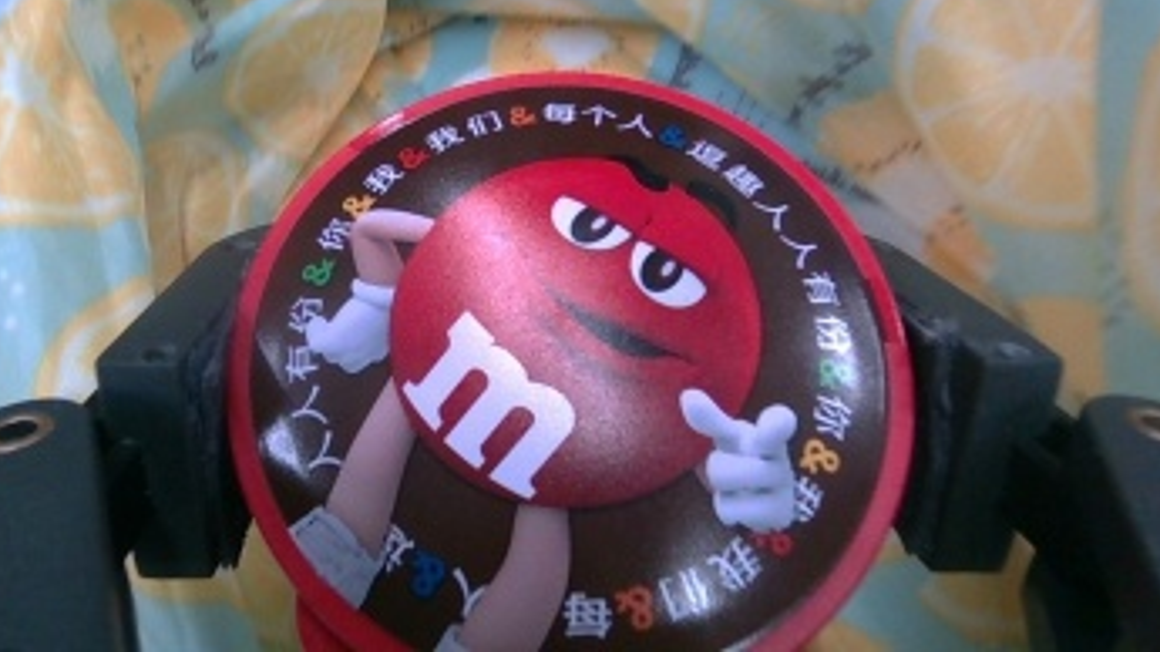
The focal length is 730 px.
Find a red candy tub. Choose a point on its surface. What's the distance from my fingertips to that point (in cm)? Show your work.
Where the fingertips would meet: pixel (560, 290), depth: about 11.2 cm
Red candy tub: pixel (566, 364), depth: about 7.2 cm
Ahead = object depth - fingertip depth = 7.2 - 11.2 = -4.0 cm
Right of the fingertips: about -0.3 cm
Down from the fingertips: about 0.5 cm
Distance = sqrt(ahead^2 + right^2 + down^2) = sqrt((-4.0)^2 + (-0.3)^2 + 0.5^2) = 4.0 cm
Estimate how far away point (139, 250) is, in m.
0.116
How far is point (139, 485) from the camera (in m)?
0.068
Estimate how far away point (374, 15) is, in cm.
18.2
